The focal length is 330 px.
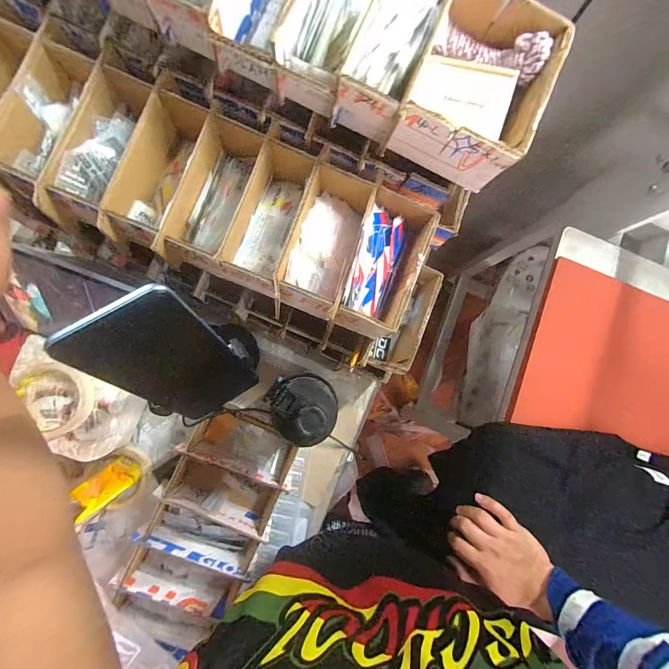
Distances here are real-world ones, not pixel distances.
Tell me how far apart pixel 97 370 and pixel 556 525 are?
618mm

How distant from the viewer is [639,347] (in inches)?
20.71

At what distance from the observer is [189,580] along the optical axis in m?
0.513

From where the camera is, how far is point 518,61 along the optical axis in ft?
1.139

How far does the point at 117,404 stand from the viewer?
0.459 metres

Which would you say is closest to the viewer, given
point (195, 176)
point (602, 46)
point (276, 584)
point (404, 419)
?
point (276, 584)

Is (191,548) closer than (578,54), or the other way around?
(191,548)

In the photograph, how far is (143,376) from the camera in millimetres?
262

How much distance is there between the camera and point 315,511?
56.6cm

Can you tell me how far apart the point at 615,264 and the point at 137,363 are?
698 mm

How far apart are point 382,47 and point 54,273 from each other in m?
0.408

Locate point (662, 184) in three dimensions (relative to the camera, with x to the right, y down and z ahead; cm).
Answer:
(50.5, -23.2, 50.7)

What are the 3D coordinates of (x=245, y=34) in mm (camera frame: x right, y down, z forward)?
(-95, -322, 353)

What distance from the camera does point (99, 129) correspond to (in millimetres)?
372

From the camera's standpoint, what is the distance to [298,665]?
0.713 ft

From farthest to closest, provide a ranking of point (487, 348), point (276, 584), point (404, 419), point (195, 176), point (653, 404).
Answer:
point (404, 419) > point (487, 348) > point (653, 404) > point (195, 176) > point (276, 584)

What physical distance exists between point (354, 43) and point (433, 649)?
509 millimetres

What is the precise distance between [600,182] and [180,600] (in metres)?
1.021

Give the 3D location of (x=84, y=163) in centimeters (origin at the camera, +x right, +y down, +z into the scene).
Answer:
(-27.7, -18.9, 36.4)

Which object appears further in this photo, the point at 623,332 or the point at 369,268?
the point at 623,332

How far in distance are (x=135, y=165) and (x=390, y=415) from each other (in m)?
1.224

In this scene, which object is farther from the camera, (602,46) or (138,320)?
(602,46)

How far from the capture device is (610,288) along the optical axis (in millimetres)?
513
